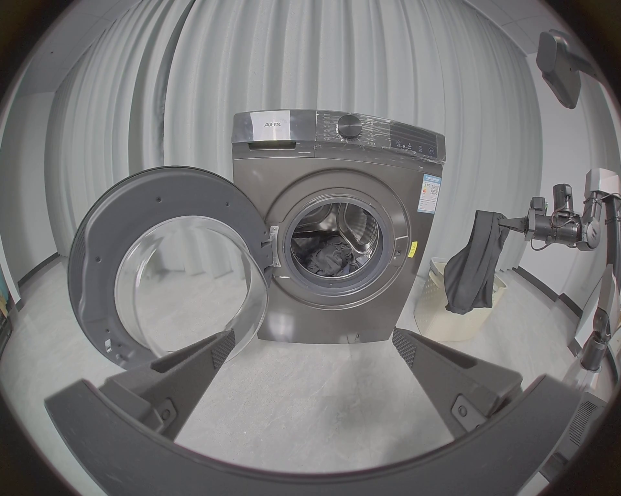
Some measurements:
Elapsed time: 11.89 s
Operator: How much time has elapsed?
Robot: The elapsed time is 11.89 s.
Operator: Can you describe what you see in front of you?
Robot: A dark grey front-loading washing machine stands in front of pale curtains, with its round door swung out to the left and dark fabric in the drum. On the right, a robotic arm holds a piece of dark cloth near a cream-coloured basket. Two dark gripper fingers reach in from the bottom of the view.
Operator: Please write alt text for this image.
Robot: Wide-angle robot camera view of a grey front-loading washer with its door open while a robotic arm at right holds dark cloth.
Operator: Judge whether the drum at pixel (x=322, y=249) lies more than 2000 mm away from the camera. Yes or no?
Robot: No
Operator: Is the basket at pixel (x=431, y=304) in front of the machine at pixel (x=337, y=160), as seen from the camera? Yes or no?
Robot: No
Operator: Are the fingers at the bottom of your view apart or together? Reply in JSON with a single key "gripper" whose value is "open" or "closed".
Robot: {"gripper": "open"}
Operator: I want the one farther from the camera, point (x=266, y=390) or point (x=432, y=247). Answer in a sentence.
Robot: Ranking point (x=266, y=390) and point (x=432, y=247) by depth, the farther comes out as point (x=432, y=247).
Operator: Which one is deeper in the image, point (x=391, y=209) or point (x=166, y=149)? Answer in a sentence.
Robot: Of point (x=166, y=149) and point (x=391, y=209), the one with the larger depth is point (x=166, y=149).
